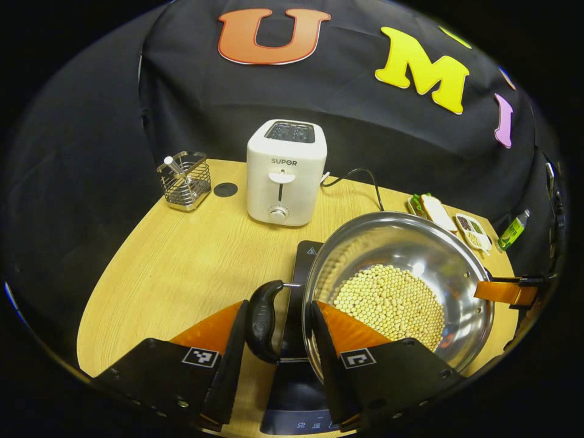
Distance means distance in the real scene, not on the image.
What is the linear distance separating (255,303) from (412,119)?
0.619 m

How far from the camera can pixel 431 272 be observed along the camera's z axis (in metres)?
0.227

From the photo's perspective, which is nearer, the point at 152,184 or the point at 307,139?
the point at 307,139

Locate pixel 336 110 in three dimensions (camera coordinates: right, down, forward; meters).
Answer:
(0.118, -0.323, 0.427)

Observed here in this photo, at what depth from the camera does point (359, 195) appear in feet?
1.494

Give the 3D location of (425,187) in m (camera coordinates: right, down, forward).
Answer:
(0.481, -0.129, 0.572)

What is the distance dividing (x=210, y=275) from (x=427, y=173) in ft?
2.297

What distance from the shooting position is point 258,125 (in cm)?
46.3

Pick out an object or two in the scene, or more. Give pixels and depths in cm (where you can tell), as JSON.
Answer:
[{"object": "white toaster", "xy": [284, 171], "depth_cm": 25.7}, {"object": "wooden table", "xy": [178, 267], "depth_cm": 23.9}, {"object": "wire caddy", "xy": [184, 181]}, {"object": "pot", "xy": [433, 255], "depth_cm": 22.8}]

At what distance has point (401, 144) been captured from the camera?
1.553 ft

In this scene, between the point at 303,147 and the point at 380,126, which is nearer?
the point at 303,147

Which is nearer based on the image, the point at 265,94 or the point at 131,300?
the point at 131,300

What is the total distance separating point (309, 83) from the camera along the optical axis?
0.376m

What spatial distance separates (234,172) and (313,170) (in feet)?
0.859

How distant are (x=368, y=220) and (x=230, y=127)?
468 millimetres

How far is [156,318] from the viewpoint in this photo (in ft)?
0.570

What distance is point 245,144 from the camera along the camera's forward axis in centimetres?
50.3

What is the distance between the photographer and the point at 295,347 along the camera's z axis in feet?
0.520
